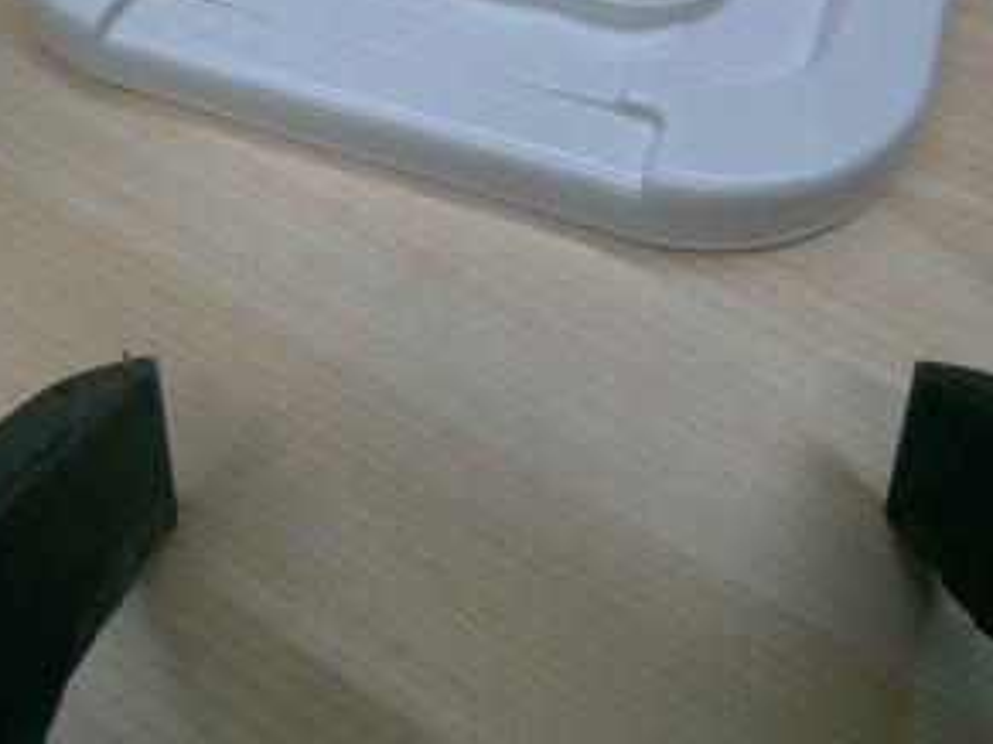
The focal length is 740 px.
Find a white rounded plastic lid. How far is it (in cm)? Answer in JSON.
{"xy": [510, 42], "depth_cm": 12.6}
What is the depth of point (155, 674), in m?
0.088
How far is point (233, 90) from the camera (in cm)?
12.1
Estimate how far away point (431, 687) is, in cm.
8.7
